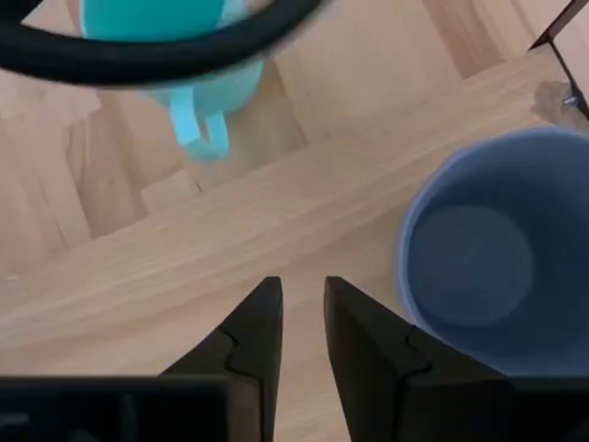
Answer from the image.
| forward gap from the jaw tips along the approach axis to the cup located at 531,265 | 3.3 inches |
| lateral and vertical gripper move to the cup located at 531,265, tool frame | right by 4.7 inches, then down by 1.3 inches |
